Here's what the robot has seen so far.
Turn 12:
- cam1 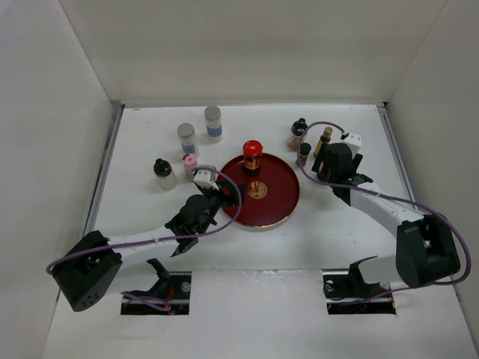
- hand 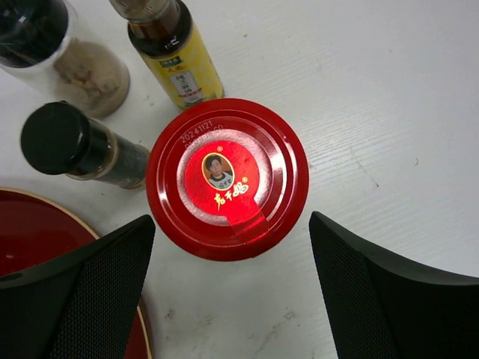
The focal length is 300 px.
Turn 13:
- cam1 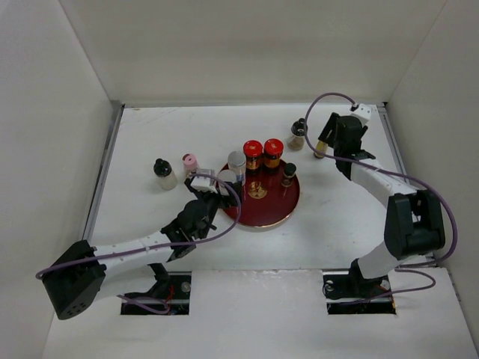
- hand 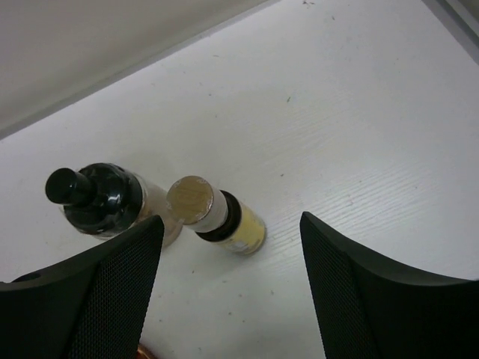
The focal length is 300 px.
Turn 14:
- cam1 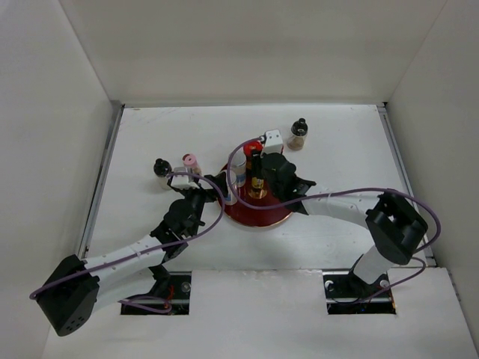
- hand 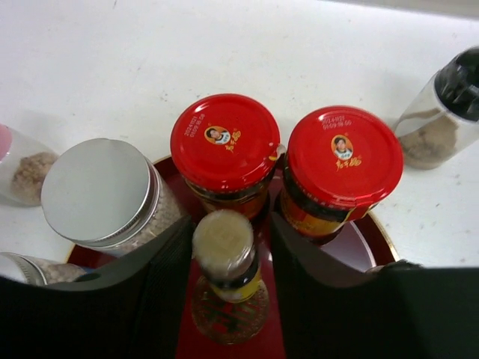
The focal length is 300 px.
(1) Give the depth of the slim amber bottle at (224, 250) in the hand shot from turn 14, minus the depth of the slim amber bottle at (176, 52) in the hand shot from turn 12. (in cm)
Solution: -3.0
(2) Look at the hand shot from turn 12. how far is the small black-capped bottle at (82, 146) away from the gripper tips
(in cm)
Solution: 9.0
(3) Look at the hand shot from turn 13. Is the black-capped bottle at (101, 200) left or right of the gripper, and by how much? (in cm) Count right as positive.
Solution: -9.7
